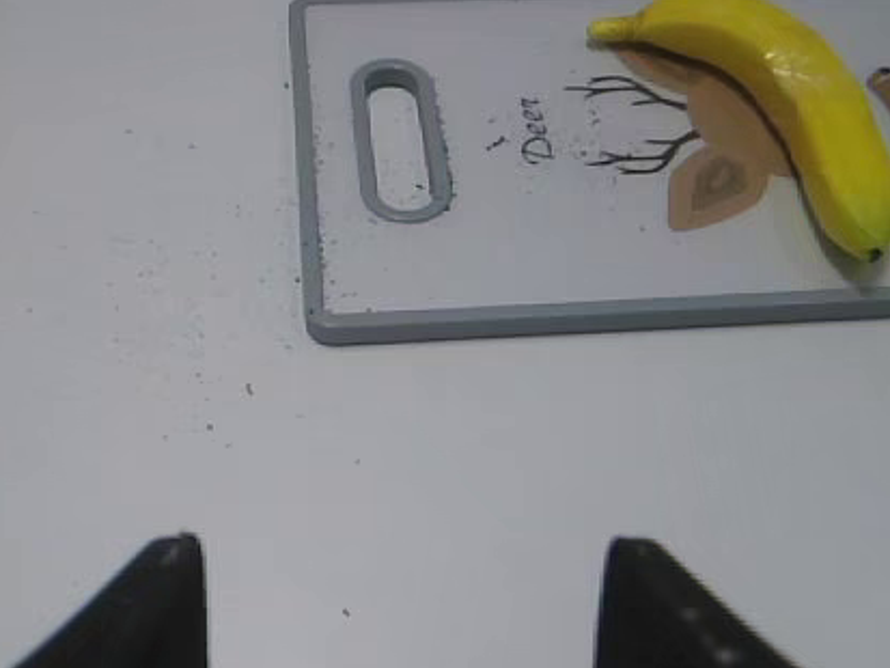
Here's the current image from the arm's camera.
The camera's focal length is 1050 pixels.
lateral/vertical alignment correction for the banana at pixel <789, 89>
A) left 17.3 cm, up 1.1 cm B) right 17.3 cm, up 1.1 cm
Answer:
B
How far do the fingertips need to slide left or right to match up with the board at pixel <313, 175>?
A) right 3.5 cm B) left 3.5 cm
Answer:
B
find the forward offset of the board at pixel <313, 175> from the fingertips along the tool axis
A) 37.0 cm B) 58.9 cm C) 93.7 cm D) 23.2 cm
Answer:
A
